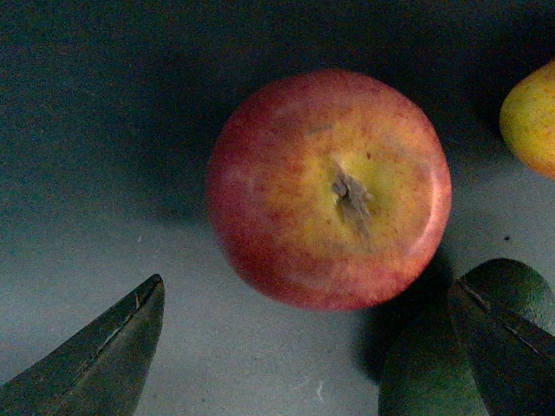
[request] Tell me how far into the scene the smaller yellow-orange fruit near (x=531, y=118) sits, measured from the camera. (Unit: m) Leave out the unit.
[reply] 0.128
[request] Depth to the spot at pixel (x=1, y=98), please. (Unit: m) Leave out the unit.
[reply] 0.134
[request] I'm checking: the spot at pixel (x=421, y=248) further than 0.2 m from the camera? Write 1 for yes and 0 for no.
[reply] 0
[request] From where the camera is, is the spot at pixel (x=57, y=261) the more distant one compared to the spot at pixel (x=267, y=152)? Write 1 for yes and 0 for no.
[reply] 1
[request] Camera-wise, the spot at pixel (x=517, y=380) or the spot at pixel (x=339, y=15), which is closer?
[reply] spot at pixel (x=517, y=380)
[request] Let me know the depth of the spot at pixel (x=478, y=47). (Unit: m) Leave out the unit.
[reply] 0.155
[request] Between the spot at pixel (x=339, y=15) and the smaller yellow-orange fruit near (x=531, y=118), how far is it? (Unit: m) Leave out the unit.
[reply] 0.087
